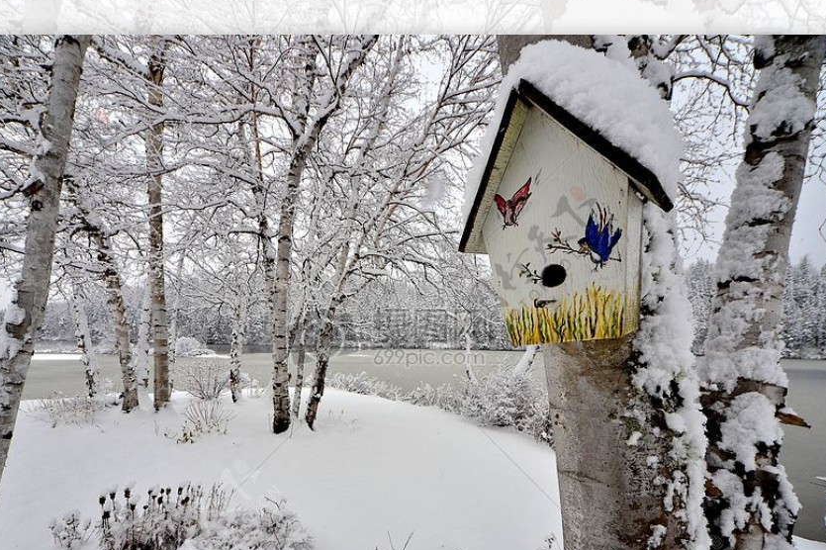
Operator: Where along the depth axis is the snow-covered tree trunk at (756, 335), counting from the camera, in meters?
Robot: 0.59 meters
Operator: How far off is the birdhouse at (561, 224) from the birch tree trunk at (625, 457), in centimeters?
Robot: 28 centimeters
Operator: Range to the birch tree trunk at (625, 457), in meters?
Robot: 0.50 meters
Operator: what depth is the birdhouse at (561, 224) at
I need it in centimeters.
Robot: 57 centimeters
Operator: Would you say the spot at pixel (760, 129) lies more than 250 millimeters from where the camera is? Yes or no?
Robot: yes
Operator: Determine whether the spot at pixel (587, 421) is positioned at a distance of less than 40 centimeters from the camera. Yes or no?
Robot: no
